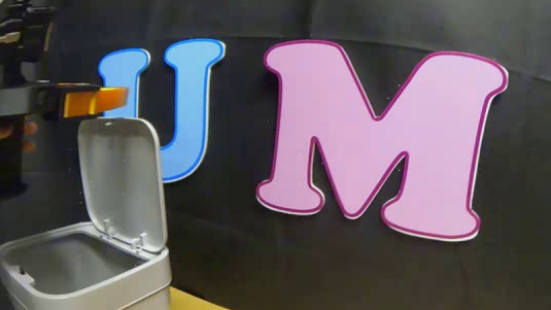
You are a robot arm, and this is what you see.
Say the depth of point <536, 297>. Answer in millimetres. 369 millimetres
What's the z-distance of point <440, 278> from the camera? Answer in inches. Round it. 17 inches
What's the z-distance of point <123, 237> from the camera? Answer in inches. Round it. 18 inches
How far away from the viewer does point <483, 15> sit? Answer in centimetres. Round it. 36 centimetres
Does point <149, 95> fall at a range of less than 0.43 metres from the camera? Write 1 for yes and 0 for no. 0
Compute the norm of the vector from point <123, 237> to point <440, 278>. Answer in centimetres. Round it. 50 centimetres
